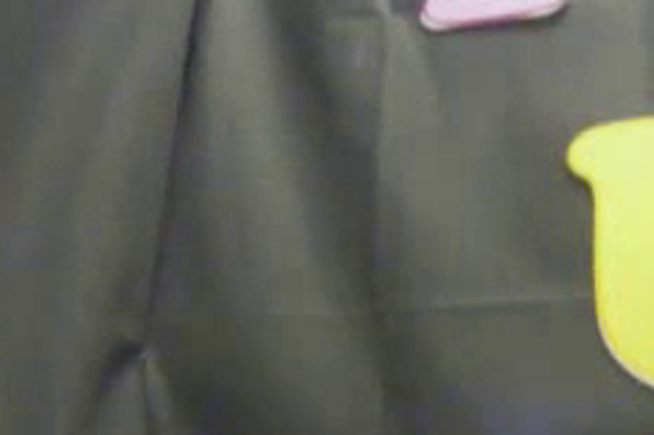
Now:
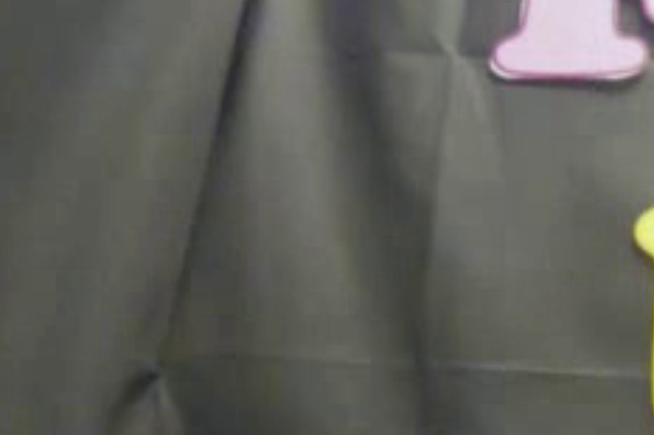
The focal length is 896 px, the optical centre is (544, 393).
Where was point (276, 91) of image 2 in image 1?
[229, 70]
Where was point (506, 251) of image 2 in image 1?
[449, 192]
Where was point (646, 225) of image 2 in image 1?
[577, 150]
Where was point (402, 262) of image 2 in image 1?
[356, 215]
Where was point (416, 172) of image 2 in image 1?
[361, 129]
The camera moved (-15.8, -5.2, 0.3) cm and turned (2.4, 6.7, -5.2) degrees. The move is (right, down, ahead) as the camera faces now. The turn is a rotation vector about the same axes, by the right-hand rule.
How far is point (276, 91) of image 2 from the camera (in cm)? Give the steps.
In image 1: (229, 70)
Lens distortion: too large to triangulate
Depth by eye ≈ 102.6 cm
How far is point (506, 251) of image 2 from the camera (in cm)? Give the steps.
In image 1: (449, 192)
Lens distortion: too large to triangulate
Depth by eye ≈ 97.8 cm
